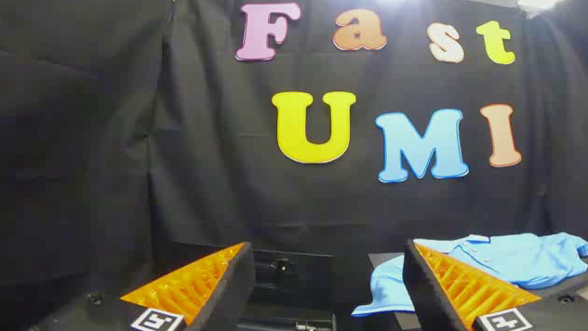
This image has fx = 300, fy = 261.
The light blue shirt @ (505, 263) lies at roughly 383mm from the camera.
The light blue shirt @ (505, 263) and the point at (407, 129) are 826mm apart.
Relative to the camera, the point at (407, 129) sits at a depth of 1122mm.
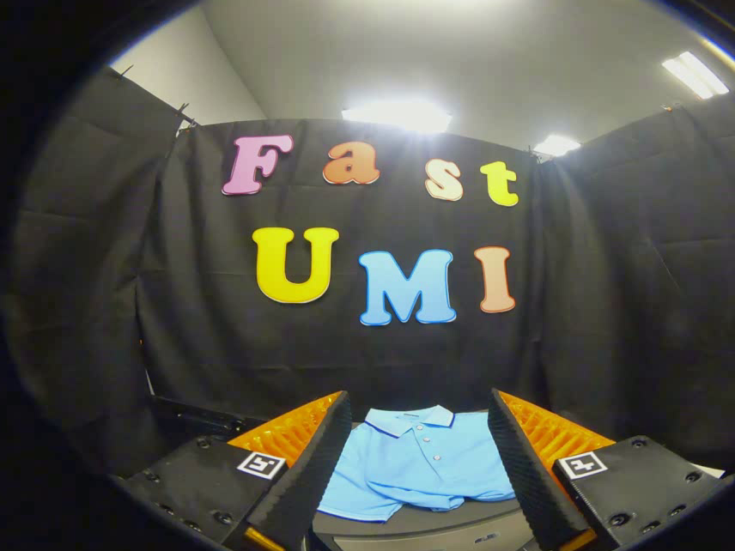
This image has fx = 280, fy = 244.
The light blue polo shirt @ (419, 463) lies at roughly 290mm from the camera.
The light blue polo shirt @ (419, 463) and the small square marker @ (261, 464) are 327mm apart.
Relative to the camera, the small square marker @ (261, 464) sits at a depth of 66mm.
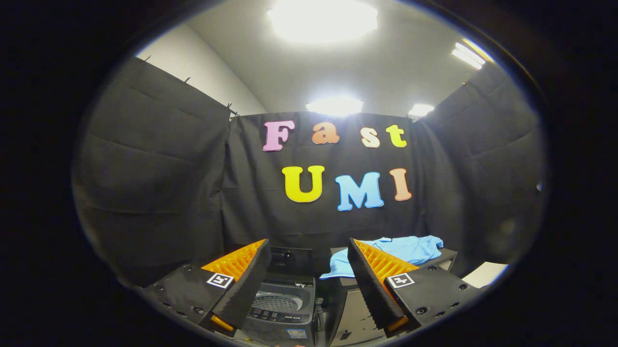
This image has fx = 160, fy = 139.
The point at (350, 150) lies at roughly 1274mm from the camera.
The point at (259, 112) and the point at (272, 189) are 2402mm apart.
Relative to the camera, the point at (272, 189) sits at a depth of 1154mm.
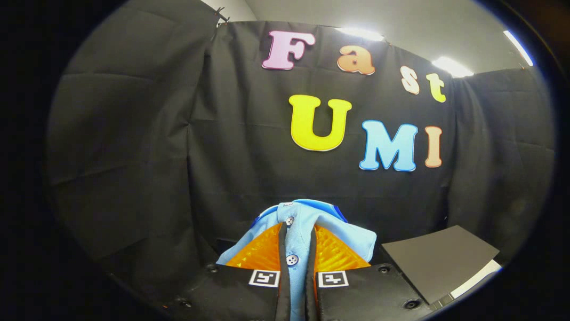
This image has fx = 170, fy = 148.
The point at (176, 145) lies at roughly 640mm from the camera.
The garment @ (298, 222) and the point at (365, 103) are 933mm apart.
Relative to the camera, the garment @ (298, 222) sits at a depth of 128mm.
